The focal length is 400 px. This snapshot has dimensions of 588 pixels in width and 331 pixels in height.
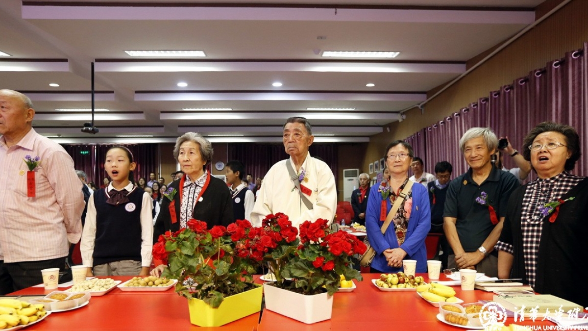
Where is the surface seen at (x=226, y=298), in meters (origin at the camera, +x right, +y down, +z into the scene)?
(-0.25, 0.48, 1.46)

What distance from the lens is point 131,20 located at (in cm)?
472

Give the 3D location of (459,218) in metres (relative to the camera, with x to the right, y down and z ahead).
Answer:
(1.20, 0.39, 2.90)

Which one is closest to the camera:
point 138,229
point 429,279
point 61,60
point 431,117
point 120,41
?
point 429,279

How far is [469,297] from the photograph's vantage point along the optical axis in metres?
1.77

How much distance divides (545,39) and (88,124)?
8273mm

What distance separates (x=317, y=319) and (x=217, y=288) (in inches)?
15.7

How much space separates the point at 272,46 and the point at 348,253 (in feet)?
15.8

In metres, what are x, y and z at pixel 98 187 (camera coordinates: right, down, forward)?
(-7.25, 0.82, 14.88)

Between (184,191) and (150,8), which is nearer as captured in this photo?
(184,191)

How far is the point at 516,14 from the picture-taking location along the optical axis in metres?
4.76

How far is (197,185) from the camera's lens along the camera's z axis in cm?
272

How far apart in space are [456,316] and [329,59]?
5.61 meters

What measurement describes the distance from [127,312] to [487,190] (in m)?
2.35

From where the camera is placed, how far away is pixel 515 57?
5.14 metres

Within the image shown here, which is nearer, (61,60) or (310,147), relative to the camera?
(61,60)

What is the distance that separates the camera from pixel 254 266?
1.60 m

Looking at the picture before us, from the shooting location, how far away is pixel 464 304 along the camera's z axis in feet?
5.13

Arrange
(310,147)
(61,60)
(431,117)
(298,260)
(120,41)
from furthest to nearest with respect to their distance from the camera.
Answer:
(310,147), (431,117), (61,60), (120,41), (298,260)

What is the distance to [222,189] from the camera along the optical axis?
2.75 meters

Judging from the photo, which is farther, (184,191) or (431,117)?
(431,117)

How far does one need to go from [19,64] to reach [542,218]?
7438 millimetres

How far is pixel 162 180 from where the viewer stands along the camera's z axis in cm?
1367
